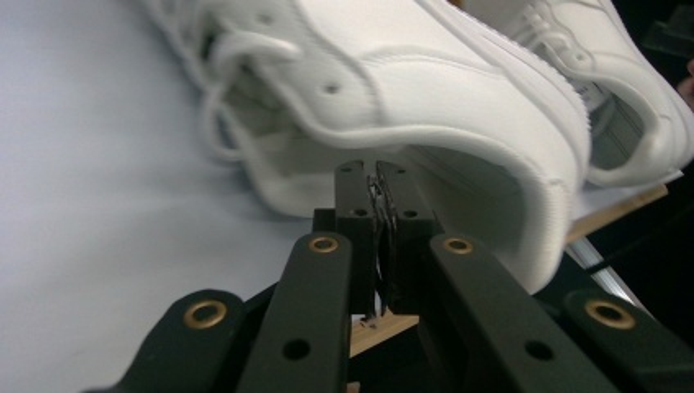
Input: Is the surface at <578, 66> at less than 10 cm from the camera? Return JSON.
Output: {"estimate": false}
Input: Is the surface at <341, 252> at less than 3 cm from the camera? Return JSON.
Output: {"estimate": false}
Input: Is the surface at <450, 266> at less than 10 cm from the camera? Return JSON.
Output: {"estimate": true}
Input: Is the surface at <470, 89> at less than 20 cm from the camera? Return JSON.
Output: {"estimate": true}
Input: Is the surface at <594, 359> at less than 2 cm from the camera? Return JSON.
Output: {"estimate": false}
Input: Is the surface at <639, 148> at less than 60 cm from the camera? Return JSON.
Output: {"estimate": true}
